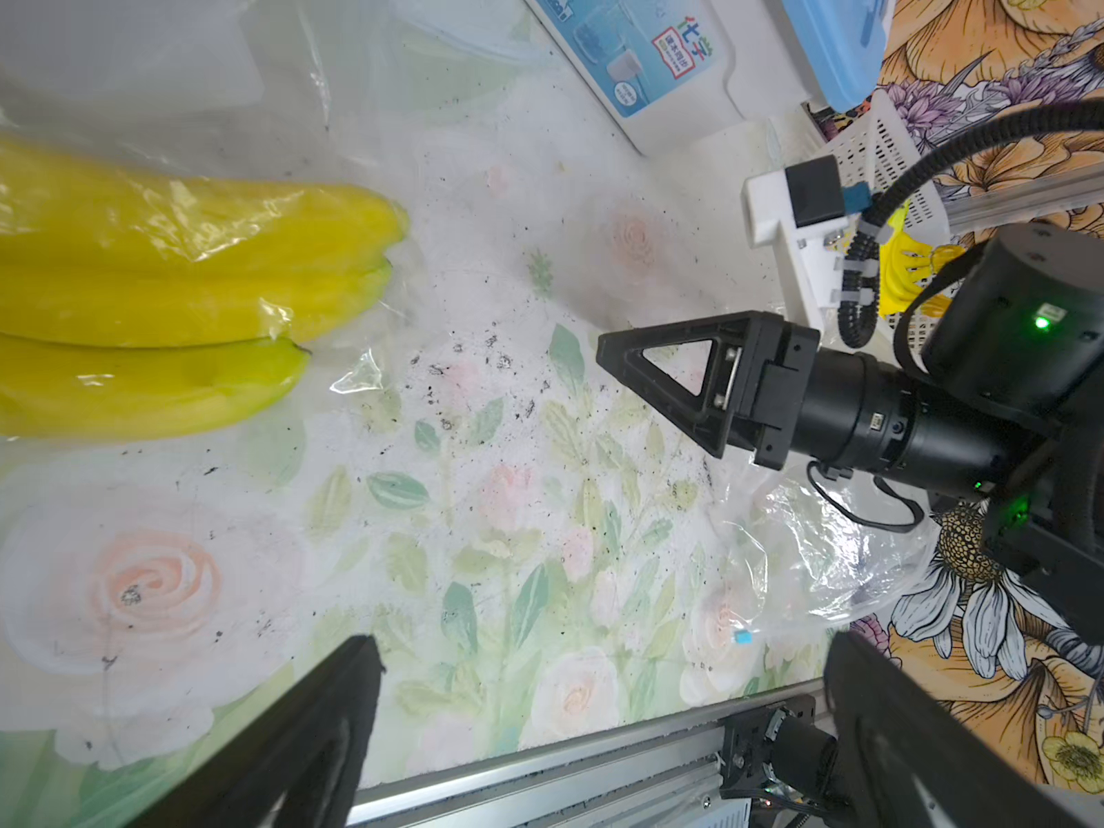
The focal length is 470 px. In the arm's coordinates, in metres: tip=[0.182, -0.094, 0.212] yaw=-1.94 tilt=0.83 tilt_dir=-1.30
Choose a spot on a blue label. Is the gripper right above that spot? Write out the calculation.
Blue label: at (644, 44)
Where the gripper would land: (355, 498)
Offset right in the picture ≈ 0.168 m
Offset up in the picture ≈ 0.278 m
Picture right, in the arm's axes = (cos(yaw), sin(yaw)) = (cos(-1.94), sin(-1.94)) = (-0.361, -0.933)
Picture up, in the arm's axes = (-sin(yaw), cos(yaw)) = (0.933, -0.361)
Move = offset right × picture right + offset up × picture up = 0.168 × (-0.361, -0.933) + 0.278 × (0.933, -0.361) = (0.199, -0.257) m
Goal = tip + move = (0.182, -0.094) + (0.199, -0.257) = (0.381, -0.351) m
Distance to move = √(0.199² + (-0.257)²) = 0.325 m
Lined up (within 0.02 m)? 0.325 ≥ 0.02, so no
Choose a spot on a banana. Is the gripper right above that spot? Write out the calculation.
Banana: at (216, 392)
Where the gripper would land: (355, 498)
Offset right in the picture ≈ -0.059 m
Offset up in the picture ≈ 0.052 m
Picture right, in the arm's axes = (cos(yaw), sin(yaw)) = (cos(-1.94), sin(-1.94)) = (-0.361, -0.933)
Picture up, in the arm's axes = (-sin(yaw), cos(yaw)) = (0.933, -0.361)
Move = offset right × picture right + offset up × picture up = -0.059 × (-0.361, -0.933) + 0.052 × (0.933, -0.361) = (0.070, 0.036) m
Goal = tip + move = (0.182, -0.094) + (0.070, 0.036) = (0.252, -0.058) m
Distance to move = √(0.070² + 0.036²) = 0.079 m
Lined up (within 0.02 m)? 0.079 ≥ 0.02, so no
